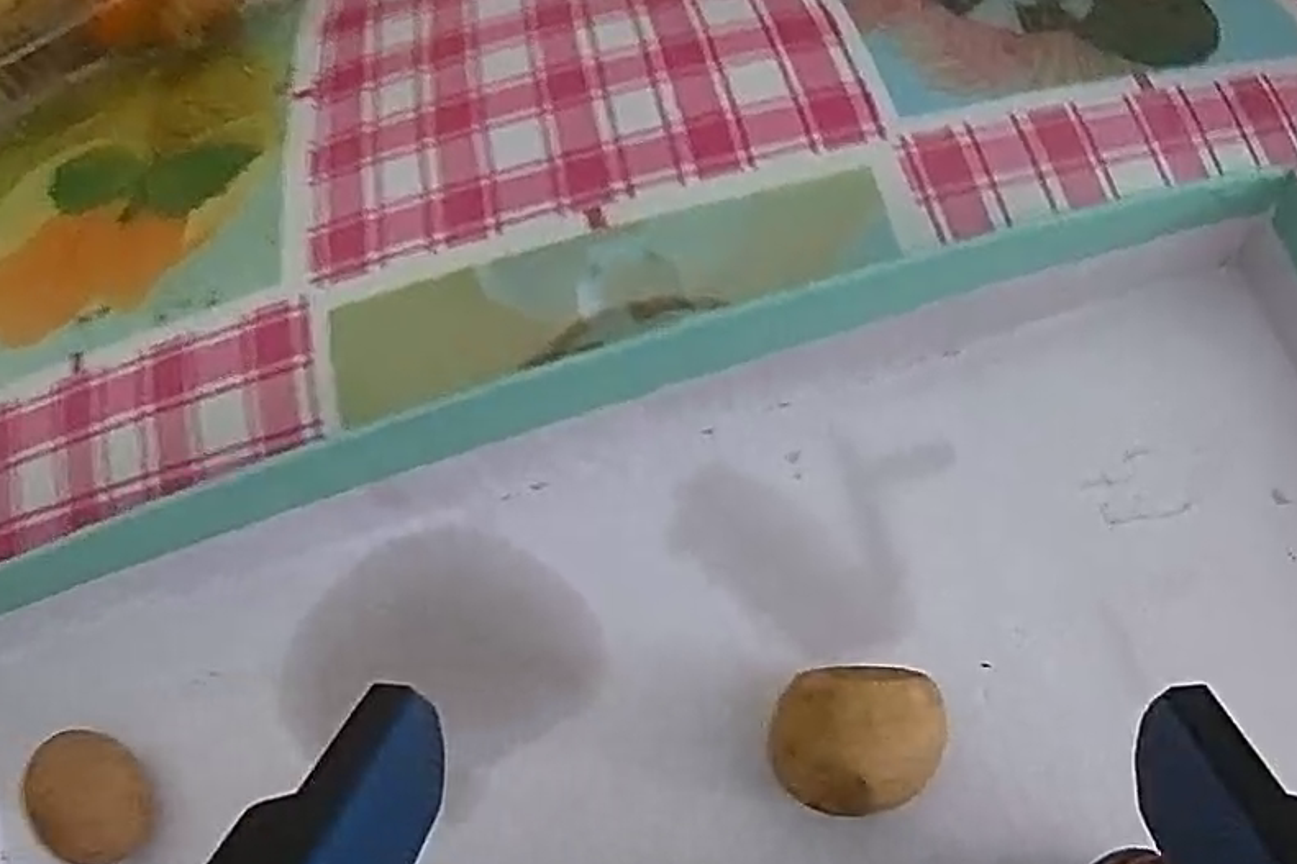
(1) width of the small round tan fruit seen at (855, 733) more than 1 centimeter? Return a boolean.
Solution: true
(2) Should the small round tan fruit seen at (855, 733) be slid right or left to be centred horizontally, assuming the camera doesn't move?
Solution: left
